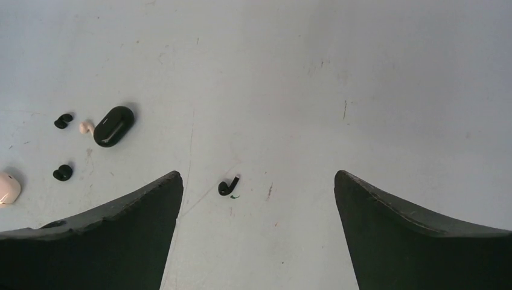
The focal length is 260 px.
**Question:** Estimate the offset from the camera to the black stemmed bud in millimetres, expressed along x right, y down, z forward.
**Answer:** (-43, 54, 332)

